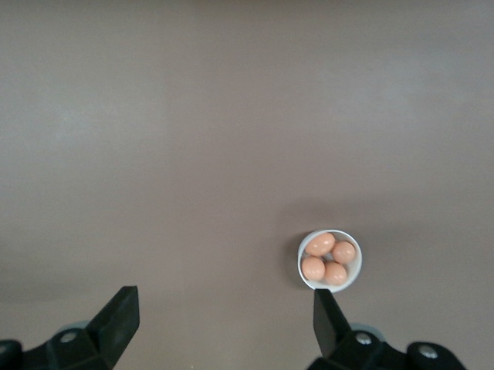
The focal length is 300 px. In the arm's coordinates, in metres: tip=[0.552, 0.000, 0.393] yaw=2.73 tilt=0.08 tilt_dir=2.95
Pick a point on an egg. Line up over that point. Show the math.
Egg: at (321, 244)
Spot straight below the gripper: (223, 198)
Offset right in the image ≈ 0.174 m
Offset up in the image ≈ -0.086 m
Image right, in the arm's axes = (cos(yaw), sin(yaw)) = (cos(2.73), sin(2.73)) = (-0.916, 0.400)
Image up, in the arm's axes = (-sin(yaw), cos(yaw)) = (-0.400, -0.916)
Move = offset right × image right + offset up × image up = 0.174 × (-0.916, 0.400) + (-0.086) × (-0.400, -0.916) = (-0.125, 0.148) m
Goal = tip + move = (0.552, 0.000) + (-0.125, 0.148) = (0.427, 0.148) m
Length of the move = √((-0.125)² + 0.148²) = 0.194 m
Already lined up (within 0.02 m)? 0.194 ≥ 0.02, so no
